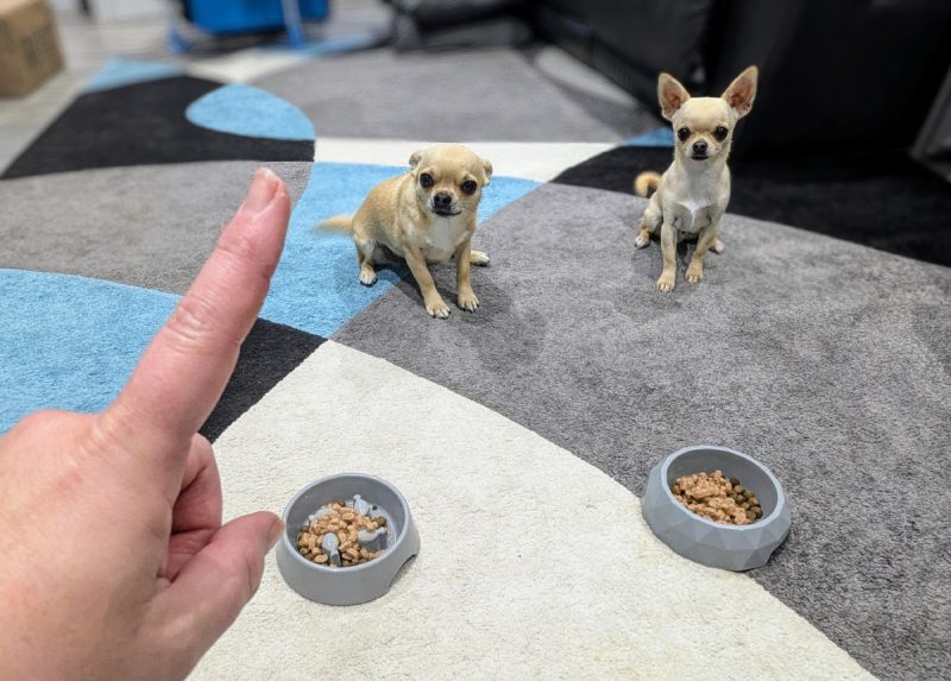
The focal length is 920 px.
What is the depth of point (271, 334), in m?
1.16
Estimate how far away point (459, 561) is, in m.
0.91
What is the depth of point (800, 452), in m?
1.03
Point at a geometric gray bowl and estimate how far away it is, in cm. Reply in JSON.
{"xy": [710, 531], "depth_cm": 88.3}
